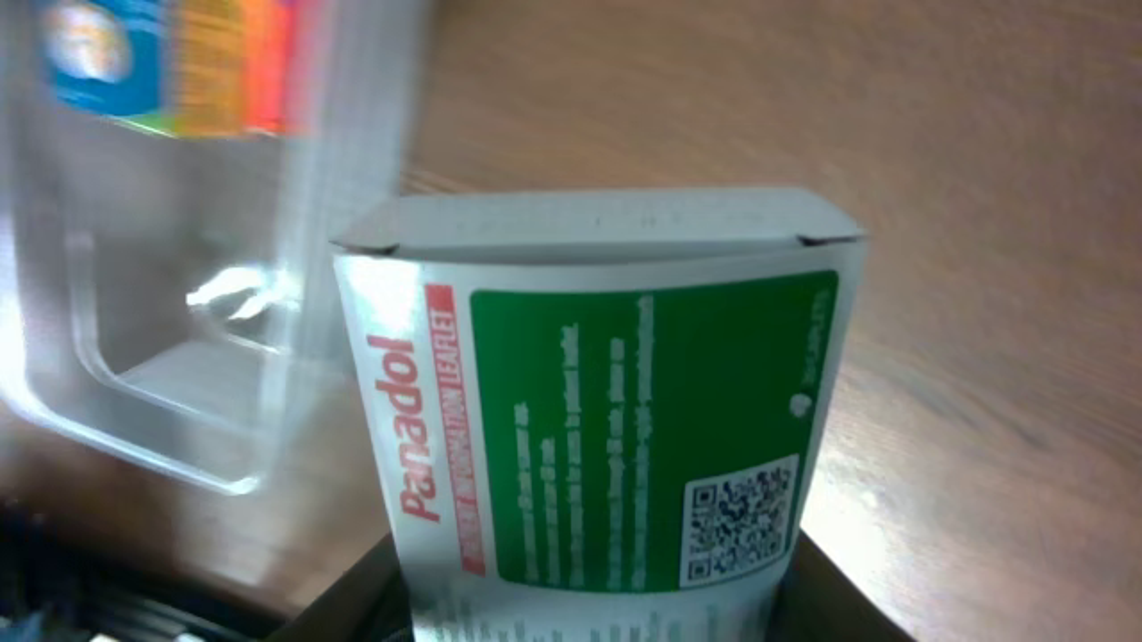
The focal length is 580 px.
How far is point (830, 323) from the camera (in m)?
0.057
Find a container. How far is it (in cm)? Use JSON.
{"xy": [175, 359], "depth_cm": 36.9}
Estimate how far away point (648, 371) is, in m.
0.057
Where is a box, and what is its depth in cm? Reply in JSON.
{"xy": [596, 330], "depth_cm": 5.5}
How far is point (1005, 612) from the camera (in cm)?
32.6
